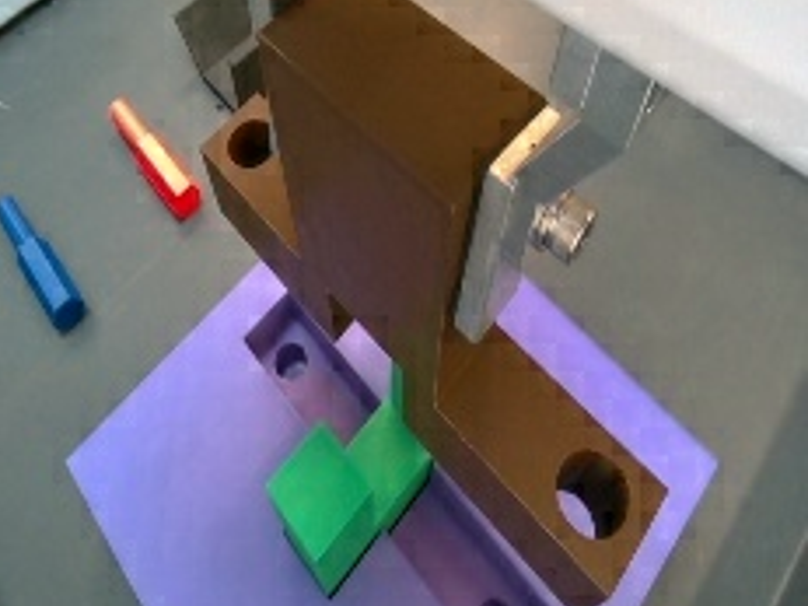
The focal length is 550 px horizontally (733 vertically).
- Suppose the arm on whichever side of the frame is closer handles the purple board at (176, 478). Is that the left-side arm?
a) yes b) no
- a)
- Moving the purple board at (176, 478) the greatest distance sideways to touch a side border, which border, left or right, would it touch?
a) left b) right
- b)
